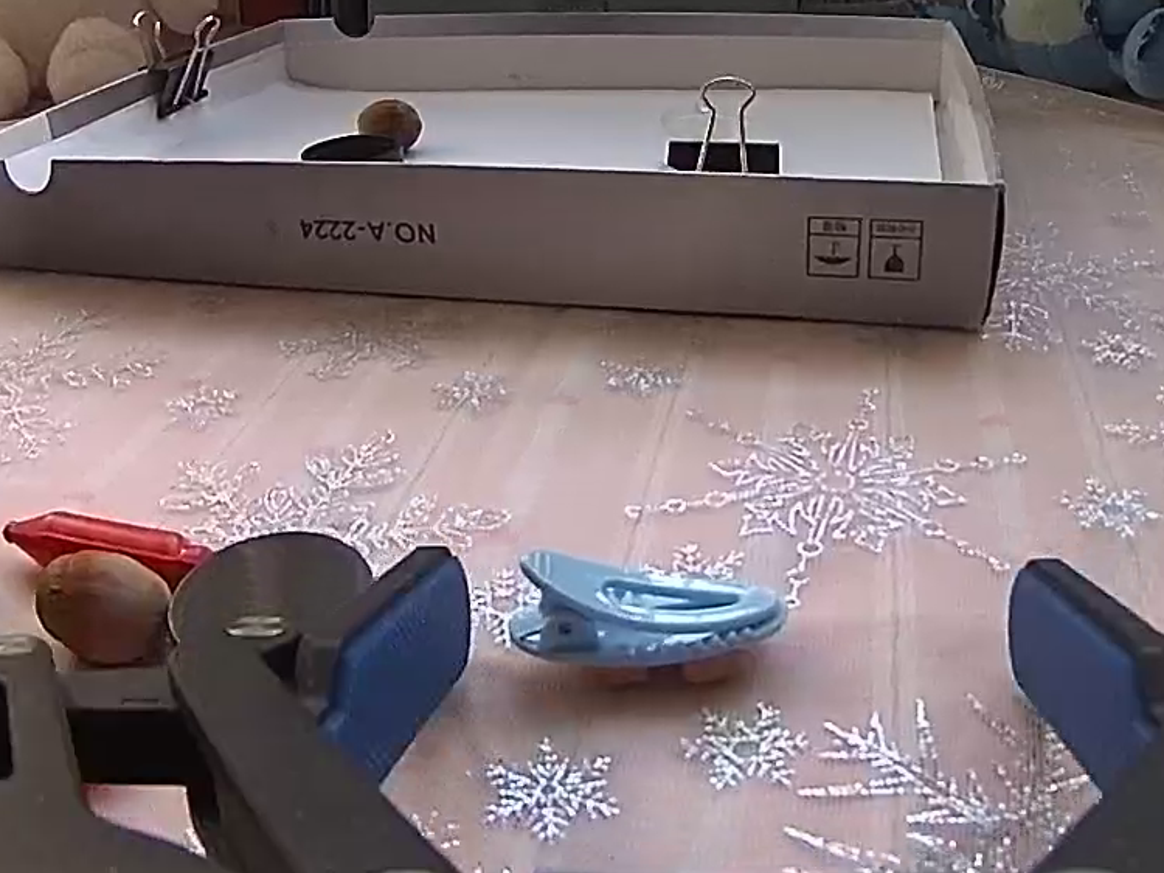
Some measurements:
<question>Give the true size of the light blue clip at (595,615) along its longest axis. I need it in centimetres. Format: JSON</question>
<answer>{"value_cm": 3.2}</answer>
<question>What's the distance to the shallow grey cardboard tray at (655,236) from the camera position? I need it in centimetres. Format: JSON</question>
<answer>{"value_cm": 26.7}</answer>
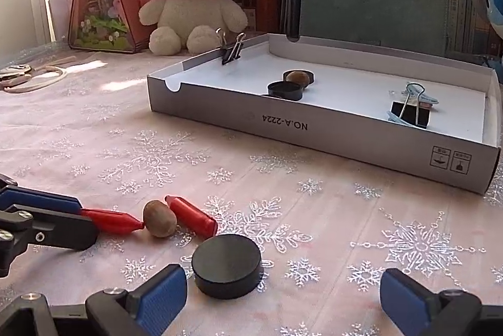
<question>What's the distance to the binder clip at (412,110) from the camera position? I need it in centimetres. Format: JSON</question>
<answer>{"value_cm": 30.8}</answer>
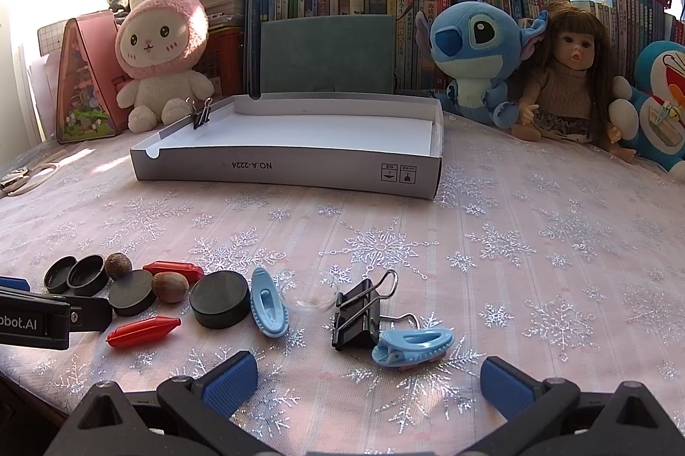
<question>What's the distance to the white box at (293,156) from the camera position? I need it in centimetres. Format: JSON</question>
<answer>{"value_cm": 26.0}</answer>
